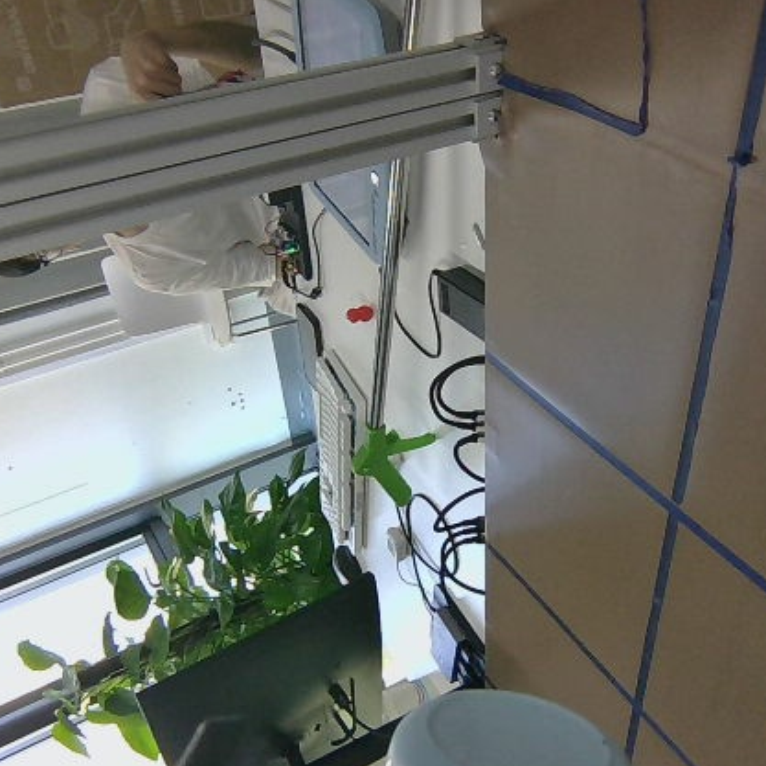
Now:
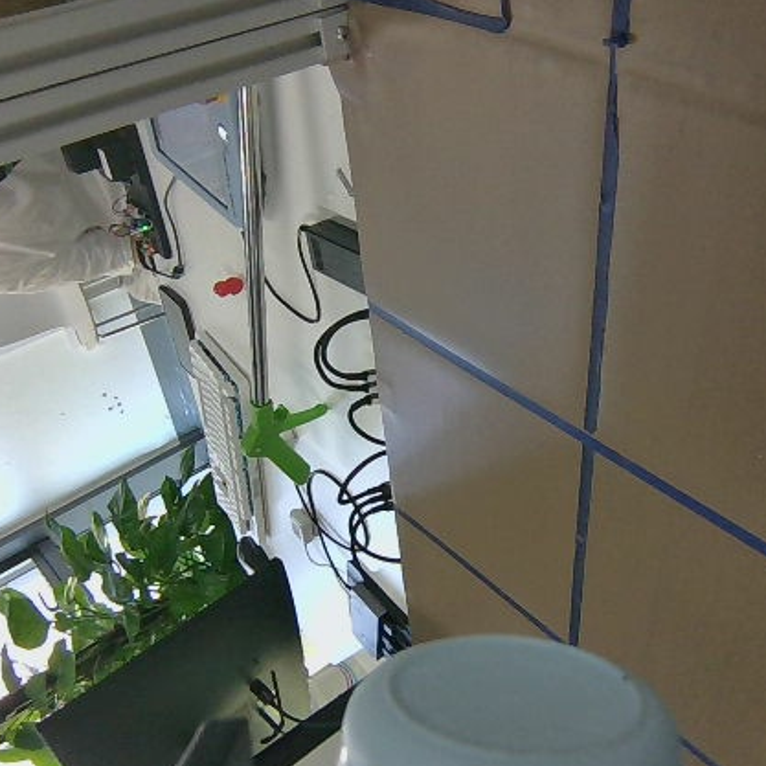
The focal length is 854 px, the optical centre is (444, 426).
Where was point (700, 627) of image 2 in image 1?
[762, 704]
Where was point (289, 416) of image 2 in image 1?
[399, 440]
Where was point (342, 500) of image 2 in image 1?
[438, 527]
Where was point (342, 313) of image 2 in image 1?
[461, 355]
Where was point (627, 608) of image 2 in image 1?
[694, 675]
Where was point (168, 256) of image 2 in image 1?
[308, 278]
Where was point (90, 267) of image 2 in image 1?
[236, 277]
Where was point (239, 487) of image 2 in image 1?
[343, 499]
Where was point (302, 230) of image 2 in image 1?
[434, 274]
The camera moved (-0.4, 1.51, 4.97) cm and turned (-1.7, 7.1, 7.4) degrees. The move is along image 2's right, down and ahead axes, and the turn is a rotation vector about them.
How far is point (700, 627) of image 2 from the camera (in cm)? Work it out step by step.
Match in image 1: (762, 704)
Lens distortion: small
Without the rotation = (762, 704) rotated by (1.7, -7.1, -7.4) degrees = (674, 632)
Shift in x = 674 - 700 = -26 px
Pixels from centre = 674 - 444 = 230 px
Depth = (focal length · move right - pixels from centre · move ahead) / shift = (854 · (-0.4) - 230 · 4.97) / (-26) = (-341.6 - 1143.1) / (-26) = -1484.7 / (-26) = 57.1 cm
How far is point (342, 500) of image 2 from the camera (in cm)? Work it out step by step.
Match in image 1: (438, 527)
Lens distortion: small
Without the rotation = (438, 527) rotated by (1.7, -7.1, -7.4) degrees = (344, 509)
Shift in y = 509 - 500 = 9 px, too small to triangulate
Estimated depth ≈ 90.1 cm
